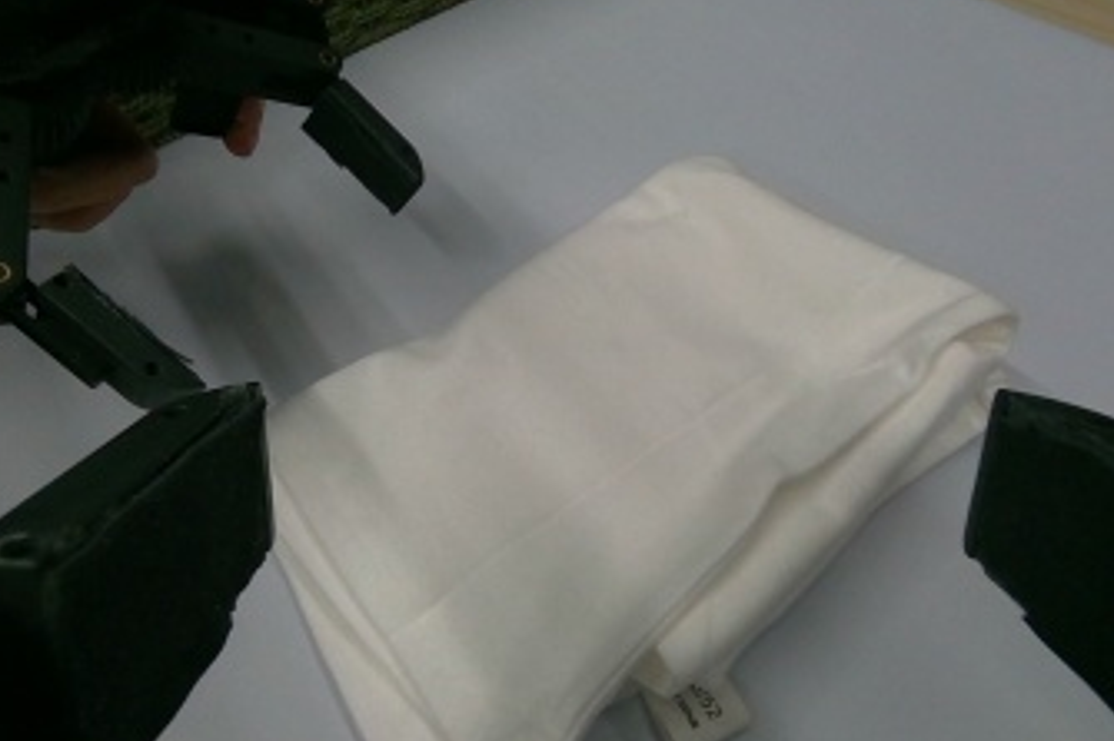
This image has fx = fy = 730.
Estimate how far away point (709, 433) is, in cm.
20.7
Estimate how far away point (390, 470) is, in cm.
21.2
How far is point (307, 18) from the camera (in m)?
0.220
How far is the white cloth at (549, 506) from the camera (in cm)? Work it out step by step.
Actual size ≈ 20.7 cm
Opposite edges: (320, 647), (932, 271)
Size in the image = √((932 - 320)² + (647 - 271)²) = 718 px
Distance = focal length · actual size / size in the image = 730 · 20.7 / 718 = 21.0 cm
